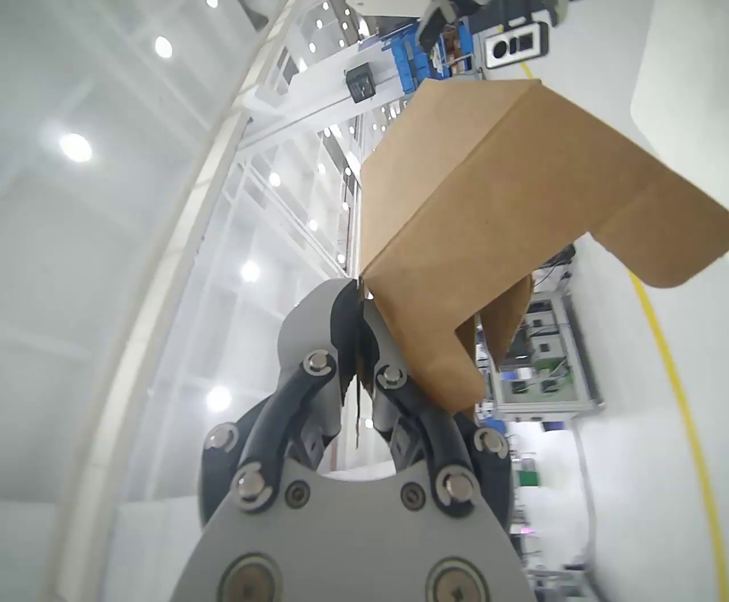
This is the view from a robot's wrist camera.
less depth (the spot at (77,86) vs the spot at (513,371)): the spot at (513,371)
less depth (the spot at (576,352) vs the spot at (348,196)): the spot at (576,352)
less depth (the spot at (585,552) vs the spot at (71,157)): the spot at (585,552)
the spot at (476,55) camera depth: 4.9m
